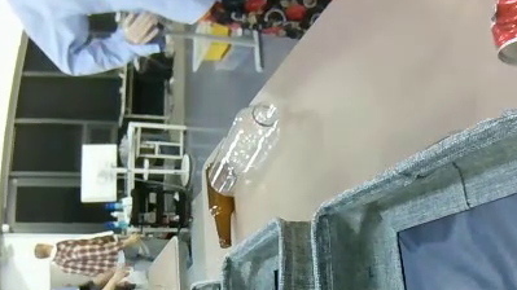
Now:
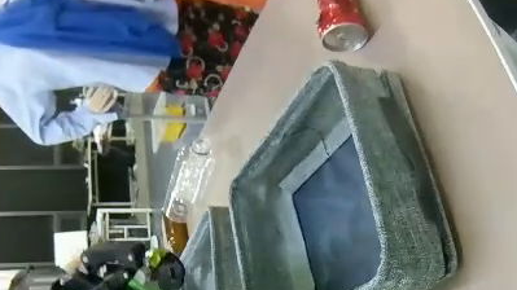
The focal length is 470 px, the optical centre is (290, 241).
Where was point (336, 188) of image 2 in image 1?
[470, 249]
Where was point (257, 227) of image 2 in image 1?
[345, 268]
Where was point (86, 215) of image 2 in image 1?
[117, 126]
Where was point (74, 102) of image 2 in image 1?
[110, 29]
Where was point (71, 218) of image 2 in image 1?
[102, 128]
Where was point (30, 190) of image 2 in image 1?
[61, 99]
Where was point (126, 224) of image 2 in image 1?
[158, 140]
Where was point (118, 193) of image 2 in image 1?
[152, 105]
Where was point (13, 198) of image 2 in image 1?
[43, 106]
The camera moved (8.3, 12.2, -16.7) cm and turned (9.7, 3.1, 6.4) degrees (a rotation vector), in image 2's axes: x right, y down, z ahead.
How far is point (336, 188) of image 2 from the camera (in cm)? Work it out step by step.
Match in image 1: (470, 249)
Lens distortion: too large to triangulate
Depth by eye ≈ 54.9 cm
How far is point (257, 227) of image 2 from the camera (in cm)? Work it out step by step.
Match in image 1: (345, 268)
Lens distortion: small
Without the rotation = (345, 268) rotated by (-9.7, -3.1, -6.4) degrees = (328, 344)
Shift in y = 344 − 227 = 117 px
Pixels from centre = 344 − 241 = 103 px
Depth = (focal length × move down − pixels from centre × move ahead) ÷ shift = (470 × 12.2 − 103 × (-16.7)) ÷ 117 = (5734 − (-1720.1)) ÷ 117 = 7454.1 ÷ 117 = 63.7 cm
